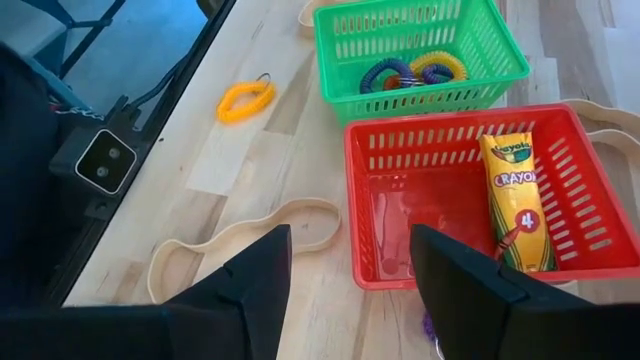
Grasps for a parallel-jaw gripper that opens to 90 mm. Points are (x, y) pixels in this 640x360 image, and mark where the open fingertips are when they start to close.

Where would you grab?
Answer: [[243, 213], [249, 243]]

